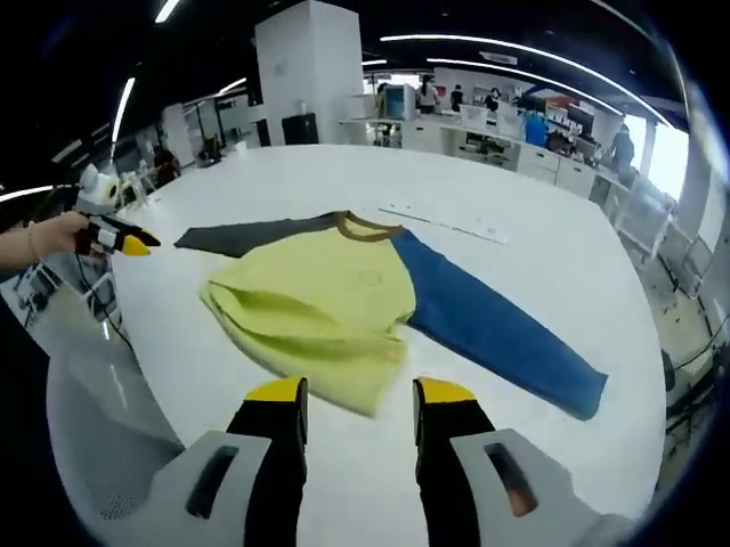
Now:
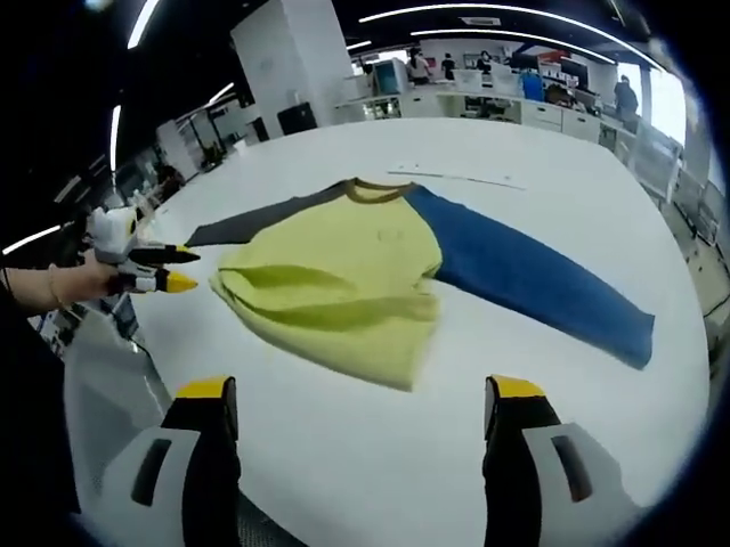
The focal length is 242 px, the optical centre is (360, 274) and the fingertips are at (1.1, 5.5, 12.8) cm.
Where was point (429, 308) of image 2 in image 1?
[398, 352]
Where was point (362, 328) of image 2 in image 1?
[336, 361]
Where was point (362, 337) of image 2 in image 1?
[335, 369]
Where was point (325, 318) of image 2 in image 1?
[305, 348]
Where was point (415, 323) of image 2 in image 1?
[384, 363]
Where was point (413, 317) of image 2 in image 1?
[383, 358]
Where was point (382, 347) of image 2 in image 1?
[352, 379]
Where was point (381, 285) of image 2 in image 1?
[357, 325]
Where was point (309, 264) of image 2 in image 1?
[295, 295]
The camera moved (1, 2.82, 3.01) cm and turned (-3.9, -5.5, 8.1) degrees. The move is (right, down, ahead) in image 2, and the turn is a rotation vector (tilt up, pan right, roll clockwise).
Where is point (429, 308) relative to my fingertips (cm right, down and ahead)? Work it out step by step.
Same point in image 1: (398, 352)
Lens distortion: too large to triangulate
Estimated depth ≈ 22.2 cm
Right of the camera ≈ 6.6 cm
Down from the camera ≈ 3.2 cm
From the fingertips = (right, down, depth) − fingertips = (6.6, 3.2, 22.2) − (1.1, 5.5, 12.8) = (5.5, -2.3, 9.4) cm
Is that point where the fingertips would close? no
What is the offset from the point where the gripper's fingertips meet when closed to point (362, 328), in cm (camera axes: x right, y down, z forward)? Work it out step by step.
Same point in image 1: (336, 361)
Lens distortion: too large to triangulate
Estimated depth ≈ 22.7 cm
Right of the camera = (x − centre x) × depth ÷ focal length = (362 − 360) × 22.7 ÷ 242 = 0.2 cm
Down from the camera = (y − centre y) × depth ÷ focal length = (328 − 274) × 22.7 ÷ 242 = 5.1 cm
From the fingertips = (right, down, depth) − fingertips = (0.2, 5.1, 22.7) − (1.1, 5.5, 12.8) = (-0.9, -0.4, 9.9) cm
Is that point where the fingertips would close? no
